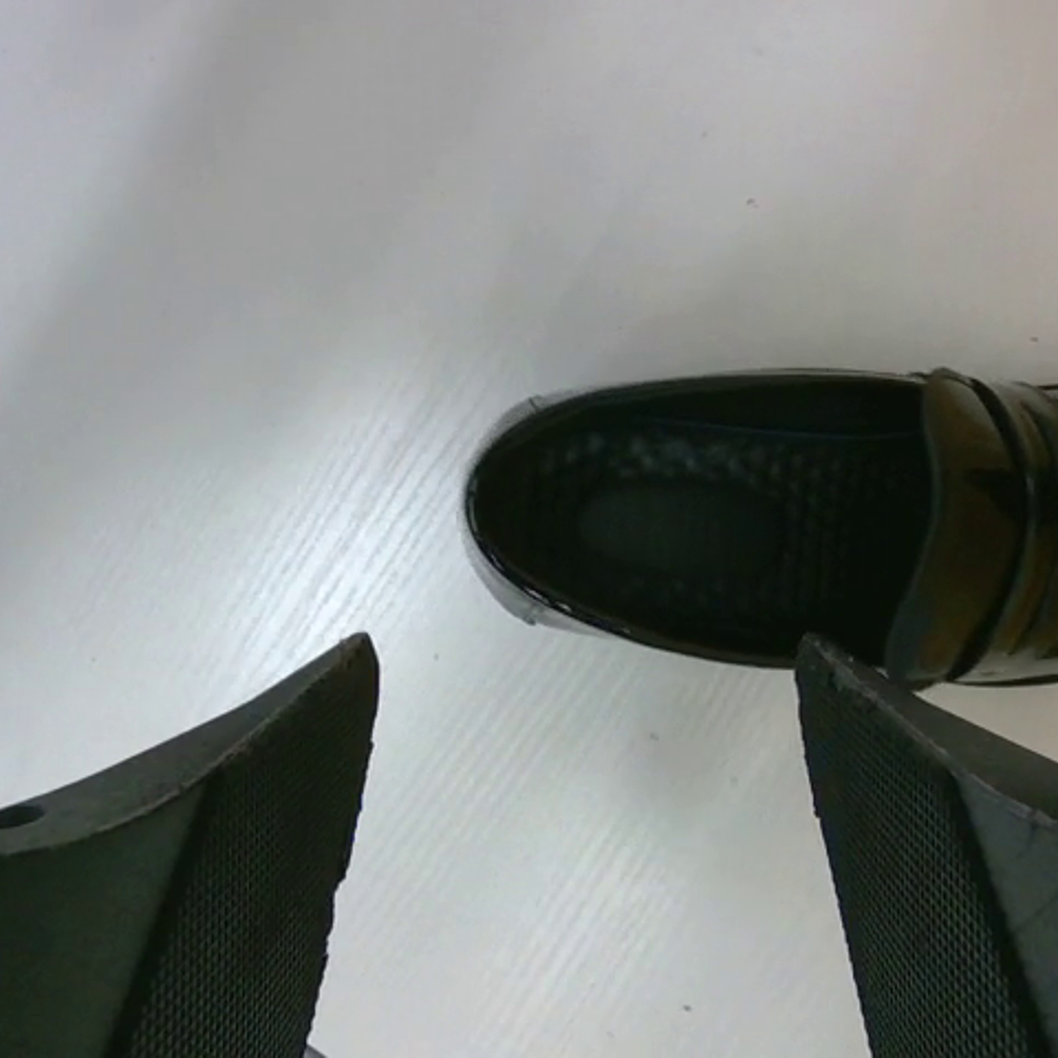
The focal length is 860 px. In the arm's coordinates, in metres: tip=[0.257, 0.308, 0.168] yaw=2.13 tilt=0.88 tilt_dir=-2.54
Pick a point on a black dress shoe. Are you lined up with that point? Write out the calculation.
Black dress shoe: pixel (966, 530)
Where the gripper would land if it went straight down: (603, 608)
Gap right in the picture ≈ 0.097 m
Gap up in the picture ≈ 0.022 m
Picture right, in the arm's axes = (cos(yaw), sin(yaw)) = (cos(2.13), sin(2.13)) = (-0.531, 0.848)
Picture up, in the arm's axes = (-sin(yaw), cos(yaw)) = (-0.848, -0.531)
Move = gap right · picture right + gap up · picture up = 0.097 · (-0.531, 0.848) + 0.022 · (-0.848, -0.531) = (-0.070, 0.071) m
Target = tip + move = (0.257, 0.308) + (-0.070, 0.071) = (0.187, 0.379) m
Distance to move = √((-0.070)² + 0.071²) = 0.100 m
Lined up (within 0.02 m)? 0.100 ≥ 0.02, so no
